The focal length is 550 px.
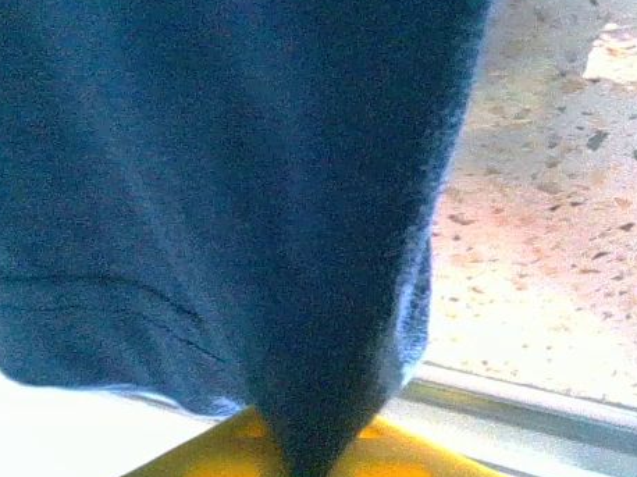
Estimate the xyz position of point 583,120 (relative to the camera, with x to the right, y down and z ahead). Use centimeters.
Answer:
(4.5, -2.0, 9.3)

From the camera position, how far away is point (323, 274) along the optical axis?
4.16 inches

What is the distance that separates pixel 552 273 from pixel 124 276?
10.5cm

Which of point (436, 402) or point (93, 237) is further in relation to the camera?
point (436, 402)

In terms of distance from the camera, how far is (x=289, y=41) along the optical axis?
0.290 feet

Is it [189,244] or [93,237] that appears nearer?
[189,244]

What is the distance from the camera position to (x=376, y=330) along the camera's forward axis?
0.346 feet

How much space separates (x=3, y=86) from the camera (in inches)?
4.58

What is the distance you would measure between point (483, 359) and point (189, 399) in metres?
0.085

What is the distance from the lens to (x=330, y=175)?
98 millimetres

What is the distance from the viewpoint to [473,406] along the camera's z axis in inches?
6.53

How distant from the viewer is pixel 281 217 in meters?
0.105

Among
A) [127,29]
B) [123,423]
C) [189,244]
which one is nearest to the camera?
[127,29]

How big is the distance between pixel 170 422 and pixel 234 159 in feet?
0.673

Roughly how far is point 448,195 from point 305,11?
0.048 meters

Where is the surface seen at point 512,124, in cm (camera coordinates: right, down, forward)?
(3.4, -2.0, 9.7)

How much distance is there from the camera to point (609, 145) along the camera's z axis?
0.094 m

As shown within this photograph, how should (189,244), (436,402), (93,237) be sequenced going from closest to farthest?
(189,244)
(93,237)
(436,402)

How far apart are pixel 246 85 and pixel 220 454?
0.061 meters

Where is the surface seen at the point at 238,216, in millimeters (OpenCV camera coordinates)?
(-16, -4, 108)

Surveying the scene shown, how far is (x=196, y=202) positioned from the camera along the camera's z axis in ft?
0.364

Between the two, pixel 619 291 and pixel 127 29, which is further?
pixel 619 291

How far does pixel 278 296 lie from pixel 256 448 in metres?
0.040
